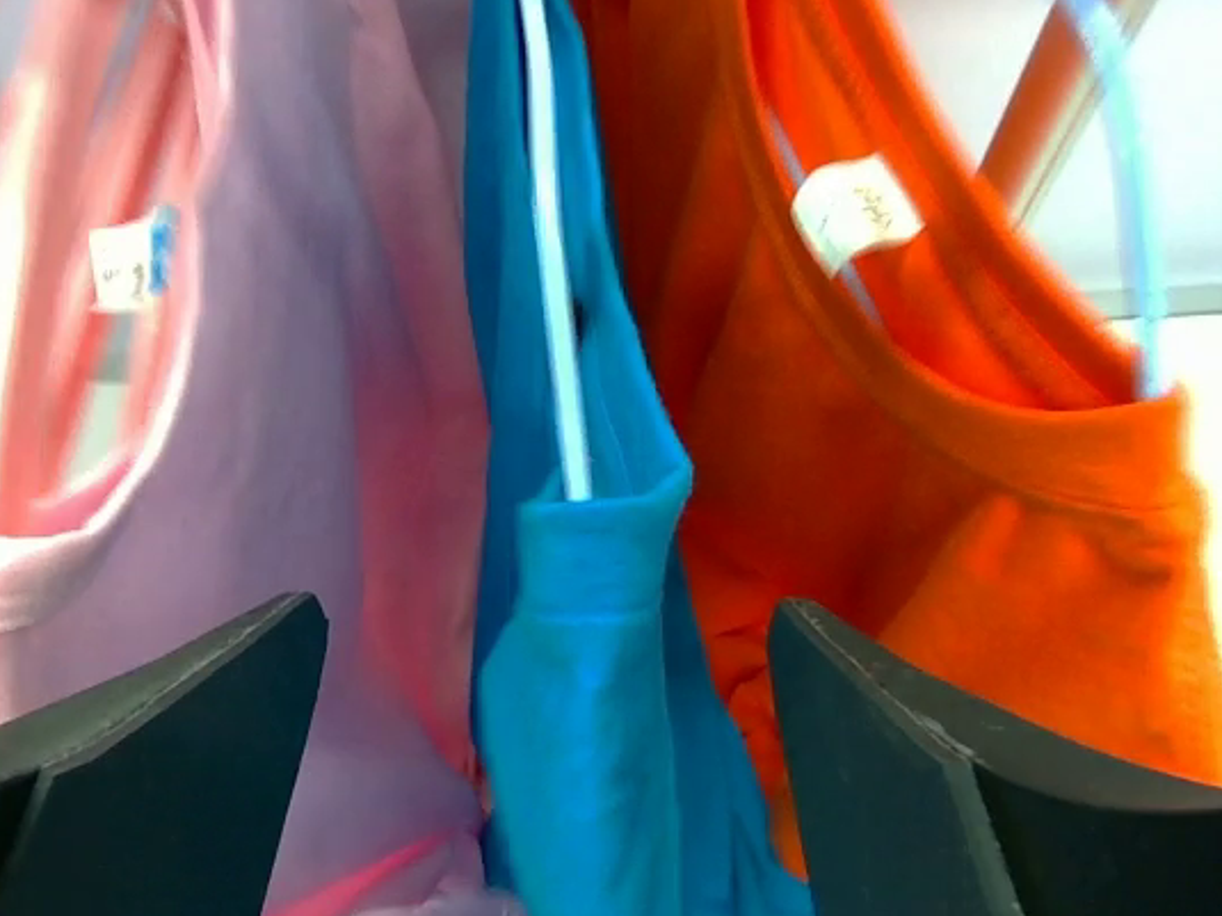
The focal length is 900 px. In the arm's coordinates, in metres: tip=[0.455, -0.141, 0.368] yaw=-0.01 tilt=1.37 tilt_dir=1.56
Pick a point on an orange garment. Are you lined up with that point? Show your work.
Orange garment: pixel (951, 473)
Going straight down, the gripper lands at: (558, 858)
Gap right in the picture: about 0.099 m
Gap up in the picture: about 0.057 m
Picture right, in the arm's axes = (cos(yaw), sin(yaw)) = (cos(-0.01), sin(-0.01)) = (1.000, -0.010)
Picture up, in the arm's axes = (-sin(yaw), cos(yaw)) = (0.010, 1.000)
Move = gap right * picture right + gap up * picture up = 0.099 * (1.000, -0.010) + 0.057 * (0.010, 1.000) = (0.100, 0.056) m
Goal = tip + move = (0.455, -0.141) + (0.100, 0.056) = (0.555, -0.085) m
Distance to move = sqrt(0.100^2 + 0.056^2) = 0.115 m
Lined up (within 0.02 m)? 0.115 >= 0.02, so no
